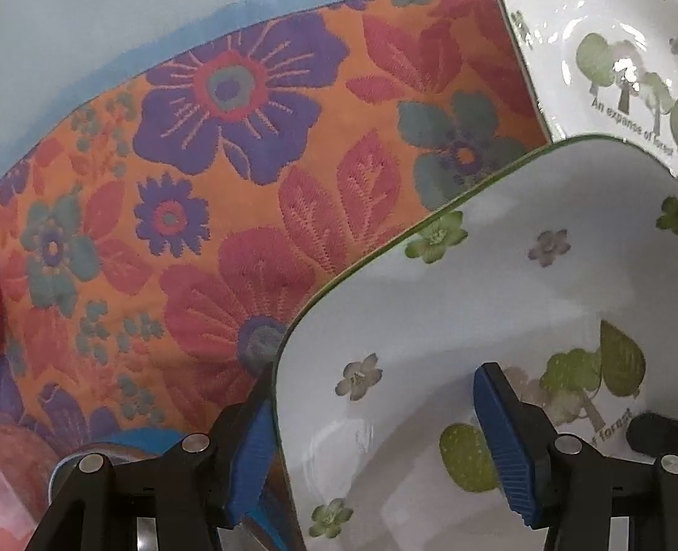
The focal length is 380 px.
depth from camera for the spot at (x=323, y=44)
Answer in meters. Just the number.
0.141
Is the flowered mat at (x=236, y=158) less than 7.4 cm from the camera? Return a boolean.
False
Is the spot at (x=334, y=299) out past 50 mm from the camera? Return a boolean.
True
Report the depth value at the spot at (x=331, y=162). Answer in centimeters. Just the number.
14.0
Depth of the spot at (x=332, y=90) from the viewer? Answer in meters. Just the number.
0.138
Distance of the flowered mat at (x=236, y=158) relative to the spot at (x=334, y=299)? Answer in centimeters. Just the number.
9.4
